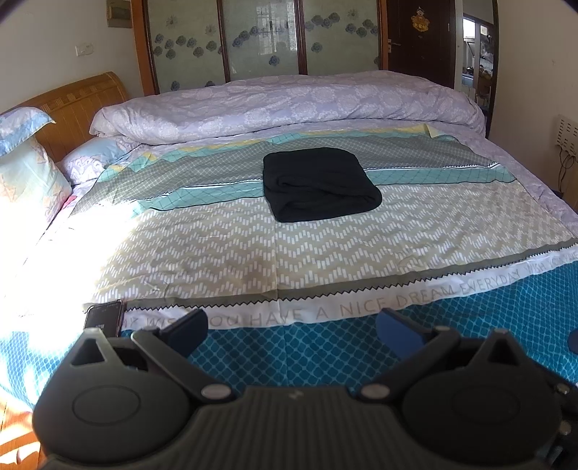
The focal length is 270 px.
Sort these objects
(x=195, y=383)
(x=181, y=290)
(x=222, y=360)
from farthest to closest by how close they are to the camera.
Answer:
(x=181, y=290) > (x=222, y=360) > (x=195, y=383)

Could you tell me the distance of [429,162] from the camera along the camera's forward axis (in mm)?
666

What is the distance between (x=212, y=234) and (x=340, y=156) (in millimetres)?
323

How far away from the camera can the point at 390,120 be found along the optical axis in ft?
3.25

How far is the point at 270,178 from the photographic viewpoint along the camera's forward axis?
0.50m

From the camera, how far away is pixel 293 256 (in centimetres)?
41.7

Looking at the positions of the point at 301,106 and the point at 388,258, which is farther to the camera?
the point at 301,106

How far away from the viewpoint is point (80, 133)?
3.211 ft

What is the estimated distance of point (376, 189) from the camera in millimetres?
499

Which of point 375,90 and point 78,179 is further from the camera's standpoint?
point 375,90

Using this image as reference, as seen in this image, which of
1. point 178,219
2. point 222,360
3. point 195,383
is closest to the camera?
point 195,383

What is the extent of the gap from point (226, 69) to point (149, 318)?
7.396 feet

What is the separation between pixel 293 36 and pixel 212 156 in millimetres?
1767

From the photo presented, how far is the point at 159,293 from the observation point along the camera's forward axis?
368 millimetres

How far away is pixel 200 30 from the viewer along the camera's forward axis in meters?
1.59

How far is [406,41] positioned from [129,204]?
2.65m

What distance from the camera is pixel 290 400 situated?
6.0cm

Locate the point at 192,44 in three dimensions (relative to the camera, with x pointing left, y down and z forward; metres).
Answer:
(0.874, -1.726, 1.661)

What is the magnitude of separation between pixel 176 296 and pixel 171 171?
49.1 centimetres

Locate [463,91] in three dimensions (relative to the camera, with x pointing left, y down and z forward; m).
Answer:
(-1.918, -1.804, 2.241)

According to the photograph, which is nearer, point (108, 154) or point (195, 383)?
point (195, 383)

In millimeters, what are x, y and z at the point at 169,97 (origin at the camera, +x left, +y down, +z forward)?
(739, -886, 1263)

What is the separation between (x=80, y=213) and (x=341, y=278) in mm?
759
